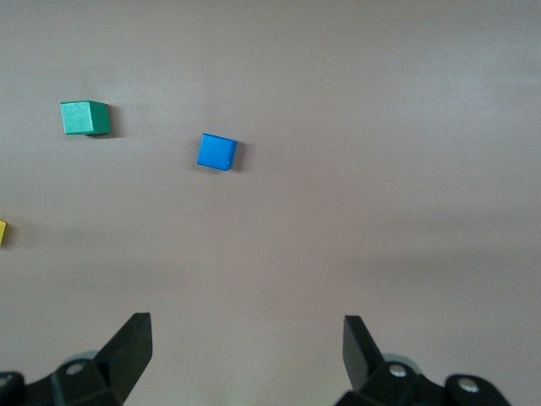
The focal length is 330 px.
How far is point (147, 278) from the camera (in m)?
0.606
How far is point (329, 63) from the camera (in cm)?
52.5
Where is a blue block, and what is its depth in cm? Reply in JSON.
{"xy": [216, 150], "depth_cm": 51.0}
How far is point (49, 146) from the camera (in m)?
0.574
